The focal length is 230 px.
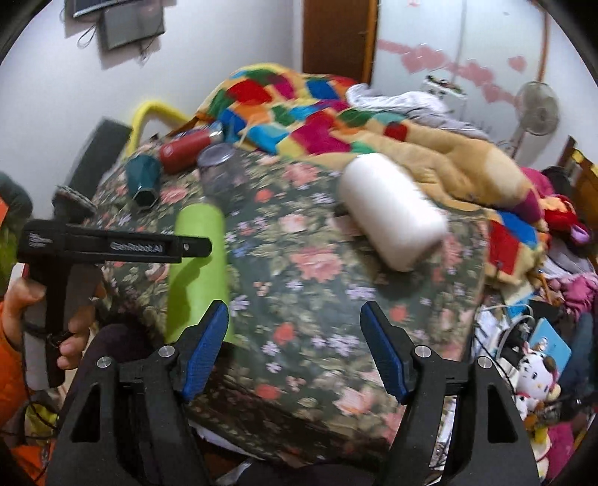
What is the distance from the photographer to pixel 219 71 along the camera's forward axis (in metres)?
1.371

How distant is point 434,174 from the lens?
48.6 centimetres

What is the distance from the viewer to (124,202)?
412 mm

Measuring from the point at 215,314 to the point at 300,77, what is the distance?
1.090m

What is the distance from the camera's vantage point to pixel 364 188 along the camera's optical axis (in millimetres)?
242

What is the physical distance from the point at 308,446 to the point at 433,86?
192.6 cm

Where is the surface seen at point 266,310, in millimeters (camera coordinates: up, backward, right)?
(-66, -235, -26)

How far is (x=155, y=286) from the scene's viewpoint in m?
0.253

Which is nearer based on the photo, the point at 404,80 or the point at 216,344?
the point at 216,344

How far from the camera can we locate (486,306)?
1.199ft

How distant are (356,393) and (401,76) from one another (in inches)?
84.95

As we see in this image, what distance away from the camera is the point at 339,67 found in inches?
78.98

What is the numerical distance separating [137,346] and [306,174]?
1.321 ft

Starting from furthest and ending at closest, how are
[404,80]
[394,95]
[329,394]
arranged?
[394,95] > [404,80] > [329,394]

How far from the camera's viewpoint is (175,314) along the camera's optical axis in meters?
0.172

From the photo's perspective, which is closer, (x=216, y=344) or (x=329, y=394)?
(x=216, y=344)

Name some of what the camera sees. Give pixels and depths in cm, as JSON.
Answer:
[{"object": "green cup", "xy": [197, 269], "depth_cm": 19.6}]

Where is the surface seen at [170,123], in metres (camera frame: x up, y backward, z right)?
(0.838, -1.244, -0.822)
